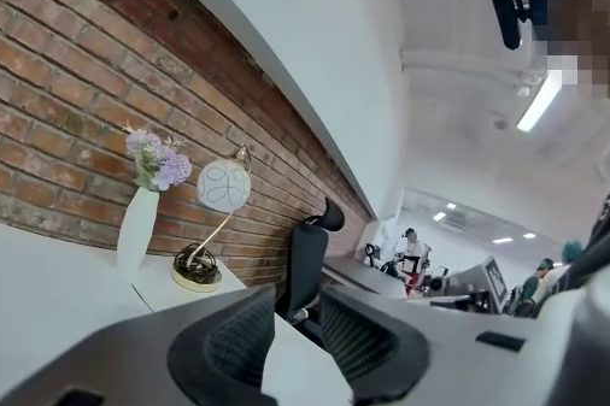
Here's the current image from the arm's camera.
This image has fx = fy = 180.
(1) What's the round shade's width in inches? Number only.
Solution: 4.8
(2) What is the depth value of the round shade in inches? Number only.
Solution: 15.2
